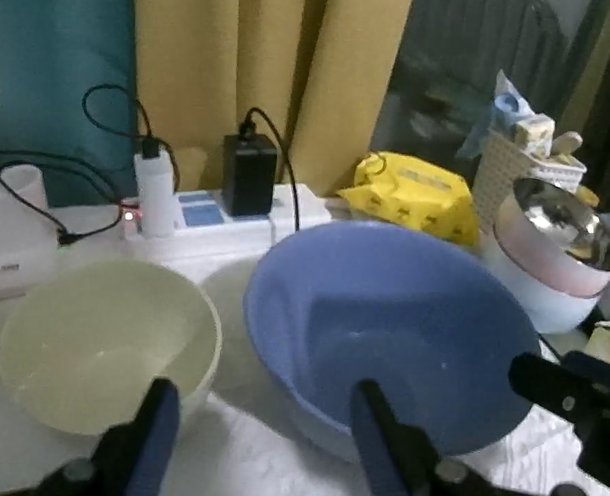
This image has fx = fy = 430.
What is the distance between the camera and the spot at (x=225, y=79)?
32.9 cm
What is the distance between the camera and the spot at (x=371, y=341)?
28.3 cm
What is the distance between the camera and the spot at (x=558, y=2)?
83.8 cm
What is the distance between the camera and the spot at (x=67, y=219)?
35.7 cm
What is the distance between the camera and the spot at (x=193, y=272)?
33.6 cm
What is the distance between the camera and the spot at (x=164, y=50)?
31.6 cm
